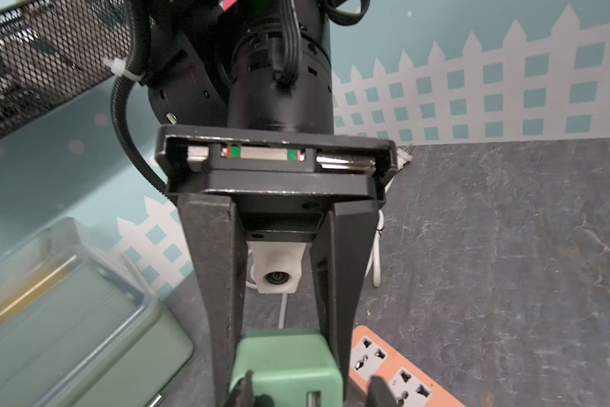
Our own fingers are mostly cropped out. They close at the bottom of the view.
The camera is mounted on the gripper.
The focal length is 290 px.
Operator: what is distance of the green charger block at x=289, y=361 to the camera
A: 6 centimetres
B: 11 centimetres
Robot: B: 11 centimetres
